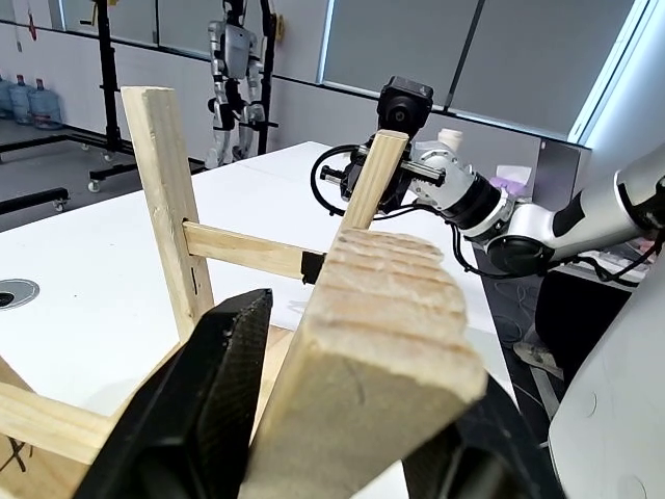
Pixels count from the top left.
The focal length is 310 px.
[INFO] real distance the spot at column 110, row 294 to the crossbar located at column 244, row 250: 24.8 centimetres
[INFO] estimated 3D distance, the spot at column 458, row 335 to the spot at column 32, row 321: 41.3 centimetres
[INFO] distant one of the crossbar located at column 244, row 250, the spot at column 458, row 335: the crossbar located at column 244, row 250
